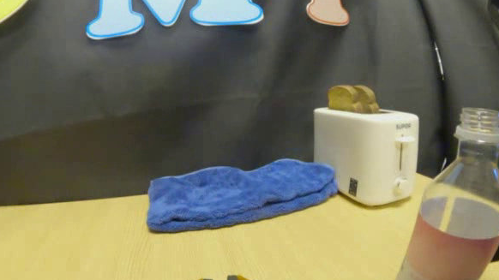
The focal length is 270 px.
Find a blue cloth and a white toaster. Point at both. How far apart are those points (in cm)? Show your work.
Blue cloth: pixel (222, 196), depth ≈ 51.9 cm
White toaster: pixel (363, 143), depth ≈ 43.5 cm
Difference across the image ≈ 27.4 cm
Depth difference = 51.9 − 43.5 = 8.4 cm
Distance = √(difference across the image² + depth difference²) = √(27.4² + 8.4²) = 28.7 cm
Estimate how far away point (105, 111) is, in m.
0.553
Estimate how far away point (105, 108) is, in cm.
55.1
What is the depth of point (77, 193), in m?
0.595
